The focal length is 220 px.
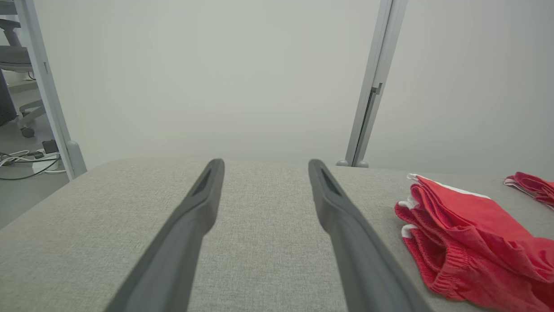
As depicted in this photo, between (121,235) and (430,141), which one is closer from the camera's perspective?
(121,235)

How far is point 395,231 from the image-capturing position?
0.29 meters

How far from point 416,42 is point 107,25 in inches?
34.77

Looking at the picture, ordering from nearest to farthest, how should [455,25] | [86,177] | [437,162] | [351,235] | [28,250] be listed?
1. [351,235]
2. [28,250]
3. [86,177]
4. [455,25]
5. [437,162]

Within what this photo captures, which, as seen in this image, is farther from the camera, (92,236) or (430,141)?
(430,141)

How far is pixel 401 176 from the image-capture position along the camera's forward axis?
1.436ft

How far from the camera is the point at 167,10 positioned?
581mm

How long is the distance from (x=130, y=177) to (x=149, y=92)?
41.5 centimetres

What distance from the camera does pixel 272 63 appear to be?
25.15 inches

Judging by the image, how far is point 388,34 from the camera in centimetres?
60.0

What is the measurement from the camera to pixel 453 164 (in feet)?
2.55

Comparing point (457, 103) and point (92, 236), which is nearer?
point (92, 236)

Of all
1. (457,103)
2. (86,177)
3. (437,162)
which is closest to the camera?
(86,177)

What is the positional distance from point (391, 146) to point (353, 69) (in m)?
0.30

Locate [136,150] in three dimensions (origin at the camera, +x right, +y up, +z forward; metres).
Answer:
(-0.512, 0.020, 0.784)

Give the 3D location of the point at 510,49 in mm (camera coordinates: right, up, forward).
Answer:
(670, 305, 605)

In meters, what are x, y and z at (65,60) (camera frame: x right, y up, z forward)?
(-0.667, 0.301, 0.645)

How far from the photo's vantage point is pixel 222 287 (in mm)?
213

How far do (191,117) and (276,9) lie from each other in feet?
1.36

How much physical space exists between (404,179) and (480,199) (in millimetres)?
158

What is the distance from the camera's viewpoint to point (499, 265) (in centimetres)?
18.5

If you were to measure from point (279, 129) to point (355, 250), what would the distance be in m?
0.68

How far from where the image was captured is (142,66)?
650 mm
